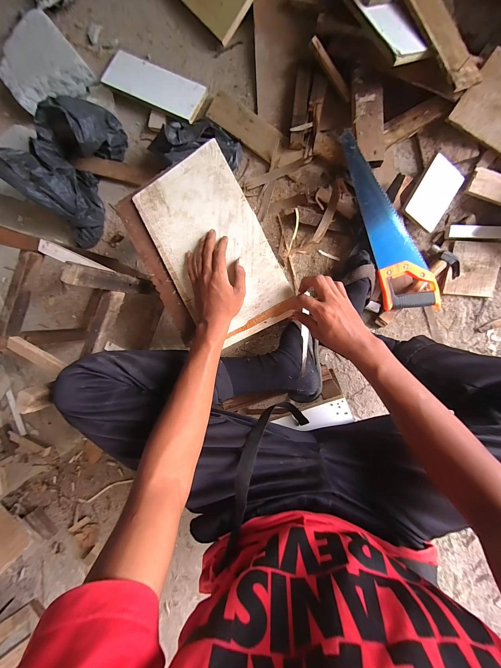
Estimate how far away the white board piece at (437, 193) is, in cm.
57.3
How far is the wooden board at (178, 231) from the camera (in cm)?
44.9
